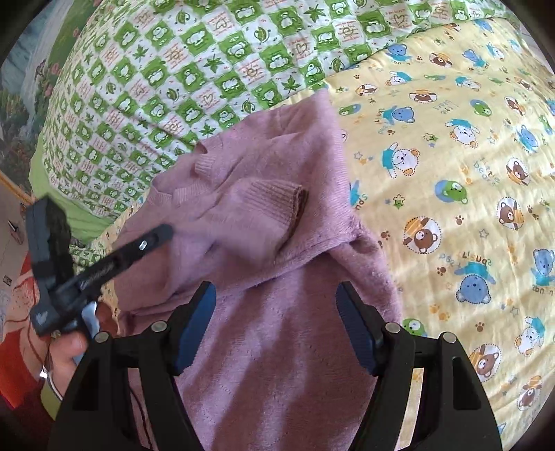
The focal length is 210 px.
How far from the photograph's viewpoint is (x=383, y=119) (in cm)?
17.6

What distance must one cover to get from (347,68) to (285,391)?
1.277 ft

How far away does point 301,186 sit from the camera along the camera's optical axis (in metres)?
0.180

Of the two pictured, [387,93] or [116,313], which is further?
[116,313]

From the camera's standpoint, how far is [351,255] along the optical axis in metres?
0.150

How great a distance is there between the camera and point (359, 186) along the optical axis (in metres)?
0.179

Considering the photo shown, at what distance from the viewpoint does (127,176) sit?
0.391 meters

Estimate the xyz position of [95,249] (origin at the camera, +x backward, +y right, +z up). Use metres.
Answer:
(-0.534, -0.616, -0.068)

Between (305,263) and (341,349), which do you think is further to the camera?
(305,263)

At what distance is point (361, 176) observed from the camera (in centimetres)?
17.8

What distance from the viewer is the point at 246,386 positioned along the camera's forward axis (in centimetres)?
16.7

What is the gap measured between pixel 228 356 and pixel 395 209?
21.3 cm

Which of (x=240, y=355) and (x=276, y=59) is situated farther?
(x=276, y=59)

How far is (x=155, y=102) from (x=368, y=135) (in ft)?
1.033

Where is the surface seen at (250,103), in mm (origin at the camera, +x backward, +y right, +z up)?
(-292, -39, 198)

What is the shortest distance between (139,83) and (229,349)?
388 millimetres

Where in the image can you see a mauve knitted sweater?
(264, 222)

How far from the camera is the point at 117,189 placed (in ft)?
1.359
